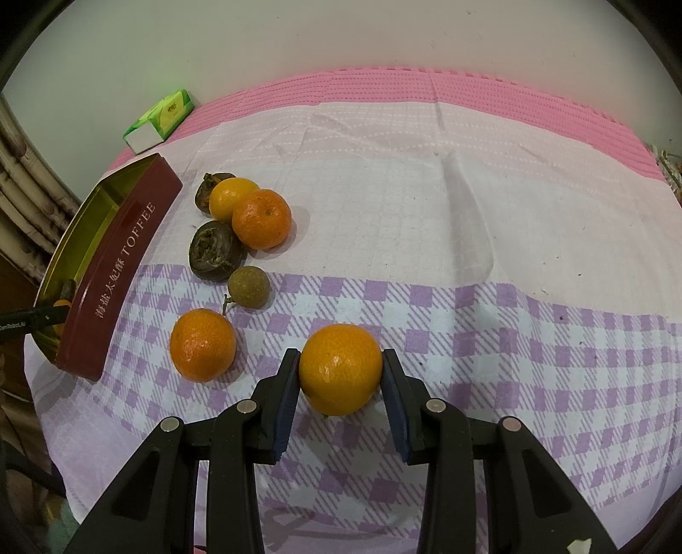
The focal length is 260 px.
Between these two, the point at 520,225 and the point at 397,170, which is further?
the point at 397,170

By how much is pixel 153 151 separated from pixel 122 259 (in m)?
0.305

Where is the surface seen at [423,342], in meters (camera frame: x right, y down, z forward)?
(0.042, 0.027, 0.125)

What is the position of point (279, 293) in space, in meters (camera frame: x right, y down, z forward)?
(-0.035, 0.003, 0.152)

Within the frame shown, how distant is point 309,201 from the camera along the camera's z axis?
0.183m

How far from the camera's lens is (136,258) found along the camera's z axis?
19.0 cm

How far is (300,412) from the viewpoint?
12.0 cm

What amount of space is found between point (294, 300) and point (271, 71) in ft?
1.434

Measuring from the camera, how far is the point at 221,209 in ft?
0.529

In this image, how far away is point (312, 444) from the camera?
11.2 centimetres

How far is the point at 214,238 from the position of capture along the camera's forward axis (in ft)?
0.503

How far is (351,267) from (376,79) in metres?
0.319

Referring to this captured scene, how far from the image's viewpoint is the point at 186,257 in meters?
0.181

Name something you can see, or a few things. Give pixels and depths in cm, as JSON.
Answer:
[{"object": "tablecloth", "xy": [469, 212], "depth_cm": 14.6}]

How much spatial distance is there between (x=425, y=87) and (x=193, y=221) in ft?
1.057

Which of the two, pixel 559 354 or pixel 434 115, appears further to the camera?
pixel 434 115

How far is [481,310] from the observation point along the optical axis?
0.383ft

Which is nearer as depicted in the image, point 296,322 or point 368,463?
point 368,463
